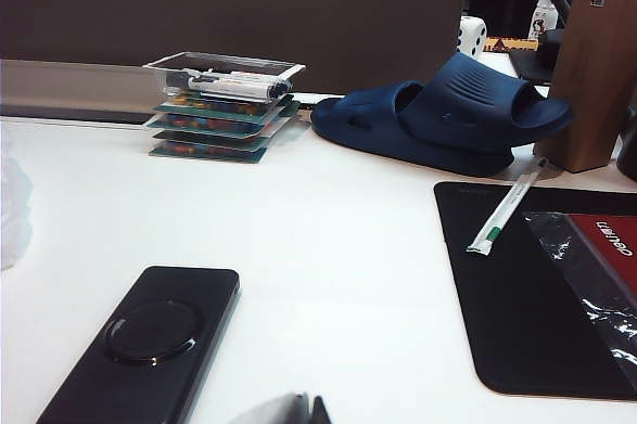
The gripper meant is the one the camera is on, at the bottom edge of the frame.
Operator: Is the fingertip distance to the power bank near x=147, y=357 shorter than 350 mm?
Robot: Yes.
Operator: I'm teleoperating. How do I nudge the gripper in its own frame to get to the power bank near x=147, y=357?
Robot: Left 110 mm / down 132 mm / forward 131 mm.
